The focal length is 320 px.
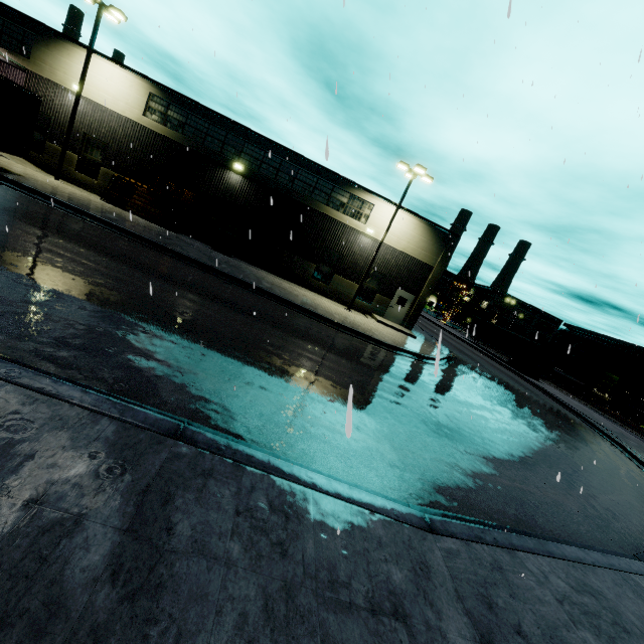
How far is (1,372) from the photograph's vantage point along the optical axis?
3.69 metres

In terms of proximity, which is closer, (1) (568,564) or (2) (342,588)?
(2) (342,588)

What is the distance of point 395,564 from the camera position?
145 inches

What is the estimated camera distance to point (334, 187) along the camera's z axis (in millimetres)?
22297

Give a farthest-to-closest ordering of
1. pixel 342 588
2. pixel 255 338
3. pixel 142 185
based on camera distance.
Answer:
pixel 142 185, pixel 255 338, pixel 342 588

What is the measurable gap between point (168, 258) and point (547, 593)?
49.3 feet

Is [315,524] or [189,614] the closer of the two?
[189,614]

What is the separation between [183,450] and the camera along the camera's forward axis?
12.6 feet

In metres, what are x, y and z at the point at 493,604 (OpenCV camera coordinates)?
(2.02, 3.32, 3.78)

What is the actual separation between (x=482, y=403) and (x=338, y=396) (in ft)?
32.1

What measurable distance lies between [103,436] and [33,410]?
2.49ft

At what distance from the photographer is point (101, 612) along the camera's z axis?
218cm

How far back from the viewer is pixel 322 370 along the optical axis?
9.32 meters

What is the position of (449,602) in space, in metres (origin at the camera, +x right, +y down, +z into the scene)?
(1.40, 3.07, 3.53)

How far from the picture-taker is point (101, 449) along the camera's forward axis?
3352 millimetres

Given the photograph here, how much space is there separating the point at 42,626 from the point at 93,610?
0.86 ft

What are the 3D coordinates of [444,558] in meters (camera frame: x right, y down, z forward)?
(1.56, 3.02, 4.11)

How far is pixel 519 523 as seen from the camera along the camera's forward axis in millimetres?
6297

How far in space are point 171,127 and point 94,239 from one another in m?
13.7

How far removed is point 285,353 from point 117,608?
7.10m

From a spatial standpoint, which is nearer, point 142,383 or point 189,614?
point 189,614

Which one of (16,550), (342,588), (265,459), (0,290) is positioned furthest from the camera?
(0,290)

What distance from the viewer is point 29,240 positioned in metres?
8.69
